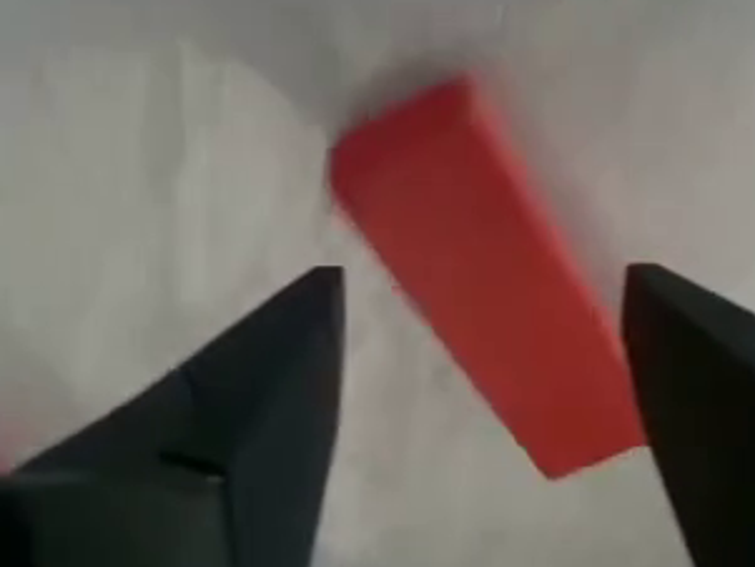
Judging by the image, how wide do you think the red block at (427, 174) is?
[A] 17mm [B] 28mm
[B]
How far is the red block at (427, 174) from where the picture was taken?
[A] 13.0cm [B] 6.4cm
[A]
